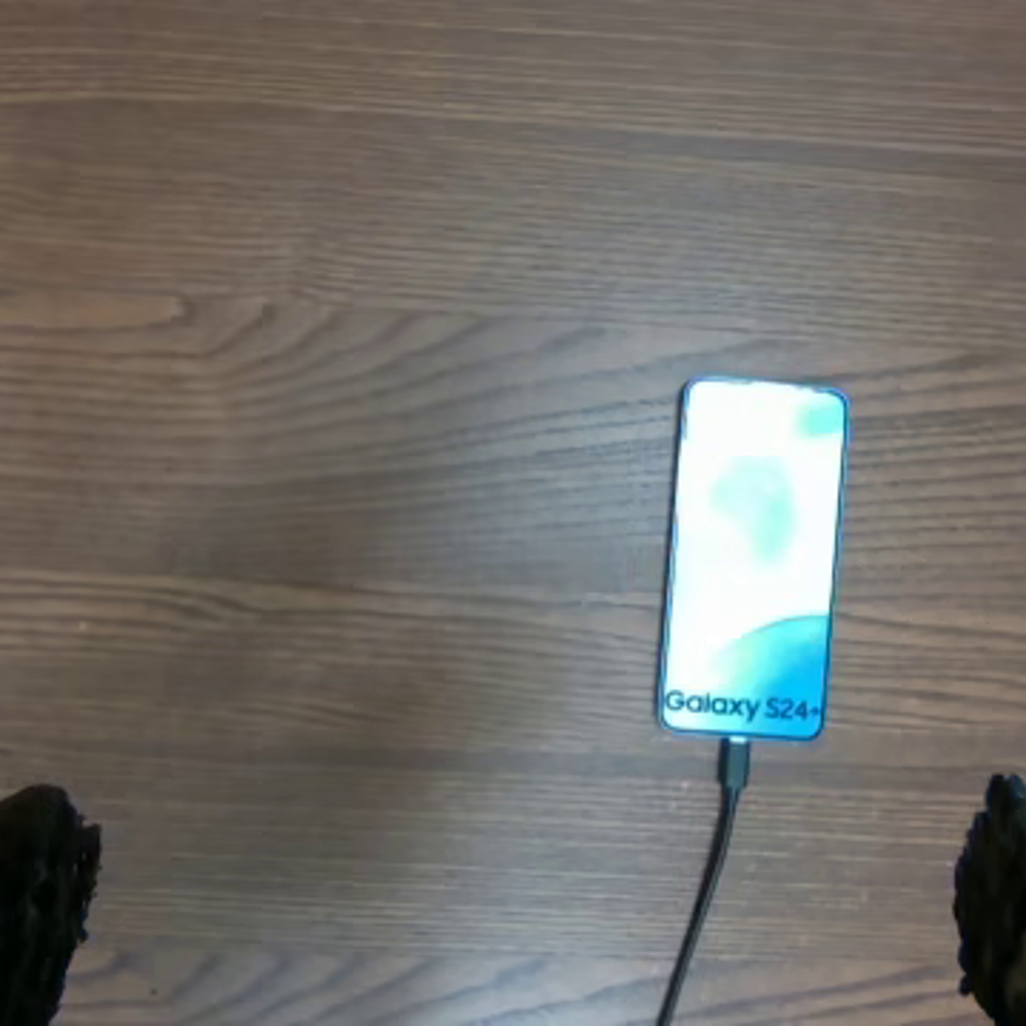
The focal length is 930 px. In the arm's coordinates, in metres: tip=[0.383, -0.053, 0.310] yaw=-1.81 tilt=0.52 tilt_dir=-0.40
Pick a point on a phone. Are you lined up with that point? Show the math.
Phone: pixel (759, 451)
Spot straight below the gripper: (469, 627)
Error right in the image: about 0.128 m
Error up in the image: about 0.080 m
Image right, in the arm's axes = (cos(yaw), sin(yaw)) = (cos(-1.81), sin(-1.81)) = (-0.237, -0.972)
Image up, in the arm's axes = (-sin(yaw), cos(yaw)) = (0.972, -0.237)
Move = error right * image right + error up * image up = 0.128 * (-0.237, -0.972) + 0.080 * (0.972, -0.237) = (0.047, -0.143) m
Goal = tip + move = (0.383, -0.053) + (0.047, -0.143) = (0.430, -0.196) m
Distance to move = sqrt(0.047^2 + (-0.143)^2) = 0.151 m
Lined up (within 0.02 m)? 0.151 >= 0.02, so no
